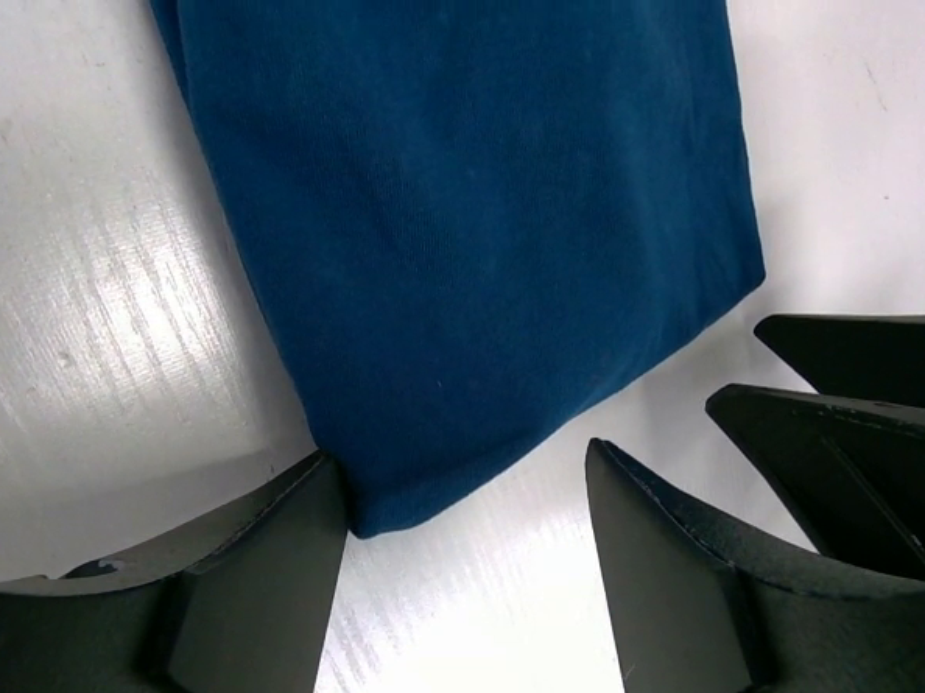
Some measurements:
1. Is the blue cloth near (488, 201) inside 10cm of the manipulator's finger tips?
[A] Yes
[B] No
A
